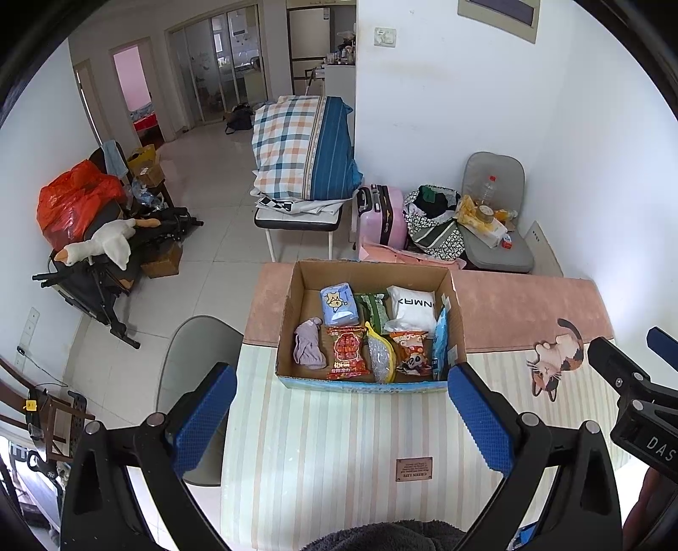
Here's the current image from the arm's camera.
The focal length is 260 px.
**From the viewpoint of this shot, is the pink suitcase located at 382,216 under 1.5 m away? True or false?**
True.

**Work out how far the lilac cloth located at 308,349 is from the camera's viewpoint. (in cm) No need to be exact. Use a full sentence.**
From where the picture was taken, the lilac cloth located at 308,349 is about 50 cm away.

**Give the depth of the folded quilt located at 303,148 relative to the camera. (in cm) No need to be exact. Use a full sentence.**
The folded quilt located at 303,148 appears at a camera distance of 109 cm.

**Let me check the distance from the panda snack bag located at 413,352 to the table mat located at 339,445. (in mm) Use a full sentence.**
Going straight from the panda snack bag located at 413,352 to the table mat located at 339,445 covers 236 mm.

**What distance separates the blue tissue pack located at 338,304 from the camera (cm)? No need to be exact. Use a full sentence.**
Measured from the camera, the blue tissue pack located at 338,304 is 57 cm away.

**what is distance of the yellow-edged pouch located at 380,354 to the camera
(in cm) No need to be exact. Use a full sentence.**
In camera coordinates, the yellow-edged pouch located at 380,354 has a depth of 49 cm.

